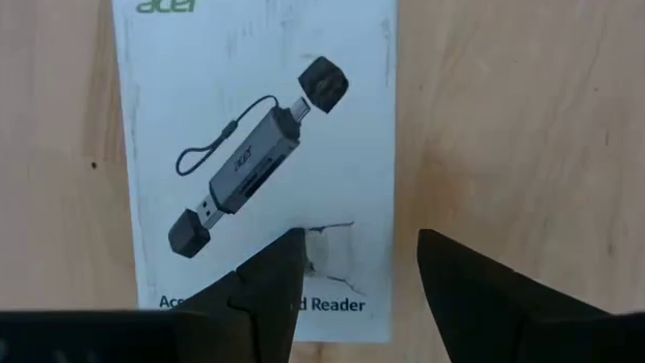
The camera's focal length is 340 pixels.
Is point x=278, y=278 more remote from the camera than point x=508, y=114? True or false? False
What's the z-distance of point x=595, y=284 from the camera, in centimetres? It's about 10.9 cm away.
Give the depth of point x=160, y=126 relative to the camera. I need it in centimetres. Estimated at 10.6 cm.
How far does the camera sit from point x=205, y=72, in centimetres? About 10.3 cm from the camera.
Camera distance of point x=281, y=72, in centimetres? Its depth is about 10.1 cm.
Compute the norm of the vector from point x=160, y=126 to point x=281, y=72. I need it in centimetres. Around 4.2 cm.
